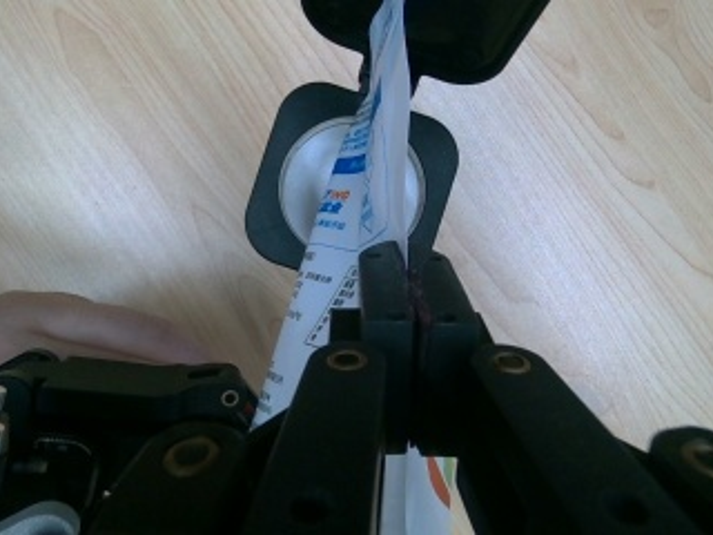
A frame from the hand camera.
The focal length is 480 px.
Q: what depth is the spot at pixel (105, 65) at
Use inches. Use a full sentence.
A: From the viewpoint of this photo, the spot at pixel (105, 65) is 10.2 inches away.
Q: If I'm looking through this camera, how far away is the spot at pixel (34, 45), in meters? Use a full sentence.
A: The distance between the lens and the spot at pixel (34, 45) is 0.257 meters.
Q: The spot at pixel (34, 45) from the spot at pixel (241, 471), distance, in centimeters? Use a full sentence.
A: Taking depth into account, the spot at pixel (34, 45) and the spot at pixel (241, 471) are 29.5 centimeters apart.
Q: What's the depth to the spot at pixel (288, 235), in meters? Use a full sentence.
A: In this image, the depth of the spot at pixel (288, 235) is roughly 0.186 meters.
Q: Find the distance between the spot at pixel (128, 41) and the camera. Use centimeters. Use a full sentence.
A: Seen from the camera, the spot at pixel (128, 41) lies at a depth of 26.0 centimeters.
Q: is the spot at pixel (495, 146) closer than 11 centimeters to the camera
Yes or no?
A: no
